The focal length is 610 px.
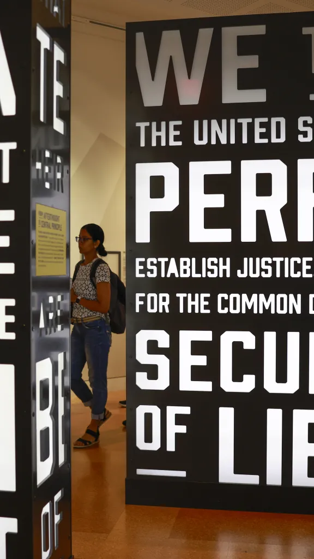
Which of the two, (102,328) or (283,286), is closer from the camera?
(283,286)

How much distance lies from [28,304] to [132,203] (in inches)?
60.7

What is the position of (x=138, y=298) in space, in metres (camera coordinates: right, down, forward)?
(-0.10, 0.11, 3.49)

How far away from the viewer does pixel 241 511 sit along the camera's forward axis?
11.2ft

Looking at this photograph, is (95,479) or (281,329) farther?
(95,479)

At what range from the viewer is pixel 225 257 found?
134 inches

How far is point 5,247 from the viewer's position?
2.06 metres

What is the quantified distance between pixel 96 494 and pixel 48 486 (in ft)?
4.96

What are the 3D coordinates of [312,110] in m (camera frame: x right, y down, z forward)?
(0.85, -0.92, 3.32)

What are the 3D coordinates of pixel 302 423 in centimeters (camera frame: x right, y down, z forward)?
(80, 80, 335)

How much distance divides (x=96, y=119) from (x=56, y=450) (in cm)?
505

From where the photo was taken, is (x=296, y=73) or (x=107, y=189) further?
(x=107, y=189)

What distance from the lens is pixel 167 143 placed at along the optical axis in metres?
3.44

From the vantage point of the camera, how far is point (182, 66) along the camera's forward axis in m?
3.40

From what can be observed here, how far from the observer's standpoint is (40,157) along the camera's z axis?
212cm

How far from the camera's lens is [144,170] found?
11.3ft

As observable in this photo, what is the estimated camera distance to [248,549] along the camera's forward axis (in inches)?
116

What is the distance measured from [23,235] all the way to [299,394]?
1968 millimetres

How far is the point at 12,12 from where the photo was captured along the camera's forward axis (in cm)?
201

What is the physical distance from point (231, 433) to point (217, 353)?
17.8 inches

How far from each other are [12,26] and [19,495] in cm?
158

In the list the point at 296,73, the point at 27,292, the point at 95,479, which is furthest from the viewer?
the point at 95,479

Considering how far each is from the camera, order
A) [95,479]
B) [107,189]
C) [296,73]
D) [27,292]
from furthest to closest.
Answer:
[107,189]
[95,479]
[296,73]
[27,292]
